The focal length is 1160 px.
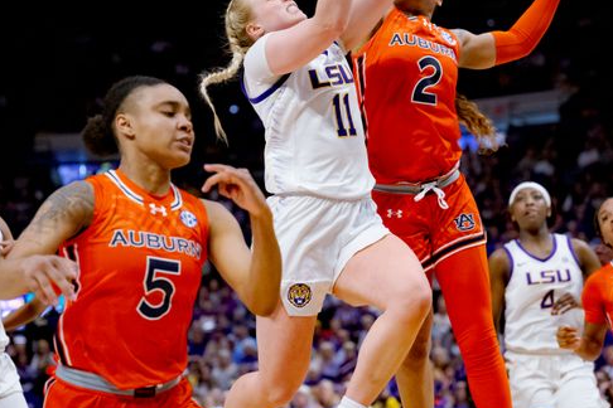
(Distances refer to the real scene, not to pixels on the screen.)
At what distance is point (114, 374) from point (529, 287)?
502 centimetres

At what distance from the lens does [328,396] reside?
13338 mm

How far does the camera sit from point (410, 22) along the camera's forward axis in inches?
231

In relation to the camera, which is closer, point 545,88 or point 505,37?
point 505,37

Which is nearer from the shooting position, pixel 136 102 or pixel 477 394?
pixel 136 102

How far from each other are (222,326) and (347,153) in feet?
40.8

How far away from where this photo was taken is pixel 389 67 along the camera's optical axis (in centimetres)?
564

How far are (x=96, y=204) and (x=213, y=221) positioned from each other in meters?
0.49

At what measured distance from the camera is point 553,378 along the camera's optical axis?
8.45 metres

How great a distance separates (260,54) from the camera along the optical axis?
5060 millimetres

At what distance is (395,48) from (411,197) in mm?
734

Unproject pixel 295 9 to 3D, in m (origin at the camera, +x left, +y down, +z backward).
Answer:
(0.05, -0.90, -5.33)

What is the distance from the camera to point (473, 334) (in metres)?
5.49

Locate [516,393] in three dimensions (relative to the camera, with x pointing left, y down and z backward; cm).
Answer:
(-154, 139, -851)

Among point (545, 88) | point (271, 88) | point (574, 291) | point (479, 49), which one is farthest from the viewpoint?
point (545, 88)

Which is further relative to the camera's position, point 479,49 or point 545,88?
point 545,88

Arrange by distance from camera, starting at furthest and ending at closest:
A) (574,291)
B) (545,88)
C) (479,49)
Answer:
(545,88) > (574,291) > (479,49)

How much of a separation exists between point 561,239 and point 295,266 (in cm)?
428

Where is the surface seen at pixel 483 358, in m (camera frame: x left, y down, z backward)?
(-0.83, 0.73, -5.47)

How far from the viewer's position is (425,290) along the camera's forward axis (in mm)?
4890

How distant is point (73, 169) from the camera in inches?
906

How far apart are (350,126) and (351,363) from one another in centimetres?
955

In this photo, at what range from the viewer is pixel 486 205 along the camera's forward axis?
18.3 metres
